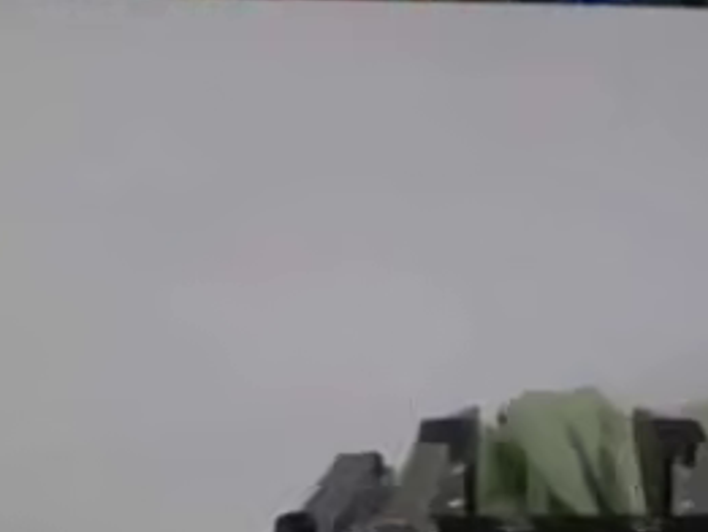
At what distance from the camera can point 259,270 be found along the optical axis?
13.93 inches

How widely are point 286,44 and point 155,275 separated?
7.83 inches

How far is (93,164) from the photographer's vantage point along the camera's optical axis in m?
0.405

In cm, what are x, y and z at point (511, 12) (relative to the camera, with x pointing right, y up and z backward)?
(10.0, 16.0, -55.1)

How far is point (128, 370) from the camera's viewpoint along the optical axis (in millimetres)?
313

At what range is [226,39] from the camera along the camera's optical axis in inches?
19.77

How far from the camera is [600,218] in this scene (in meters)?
0.385

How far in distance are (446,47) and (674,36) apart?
0.152 meters

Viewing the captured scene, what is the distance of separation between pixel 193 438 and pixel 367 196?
14.2 centimetres

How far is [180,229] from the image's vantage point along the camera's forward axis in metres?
0.372

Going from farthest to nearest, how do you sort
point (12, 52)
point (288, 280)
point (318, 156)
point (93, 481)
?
1. point (12, 52)
2. point (318, 156)
3. point (288, 280)
4. point (93, 481)

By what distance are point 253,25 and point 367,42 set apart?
65 mm

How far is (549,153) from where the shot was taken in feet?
1.396

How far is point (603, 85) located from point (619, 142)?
0.196ft

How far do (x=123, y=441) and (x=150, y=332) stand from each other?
4.7 cm

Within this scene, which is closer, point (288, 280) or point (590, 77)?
point (288, 280)

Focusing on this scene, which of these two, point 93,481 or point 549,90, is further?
point 549,90

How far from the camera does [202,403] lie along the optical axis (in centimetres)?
30.1

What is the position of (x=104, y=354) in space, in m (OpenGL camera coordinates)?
(-0.081, -0.029, -0.318)

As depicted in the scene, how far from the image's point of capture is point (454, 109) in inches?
17.86

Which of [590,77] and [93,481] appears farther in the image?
[590,77]

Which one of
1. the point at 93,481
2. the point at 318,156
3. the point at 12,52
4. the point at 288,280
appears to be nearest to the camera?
the point at 93,481

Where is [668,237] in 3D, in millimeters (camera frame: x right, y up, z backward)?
(137, 12, -375)
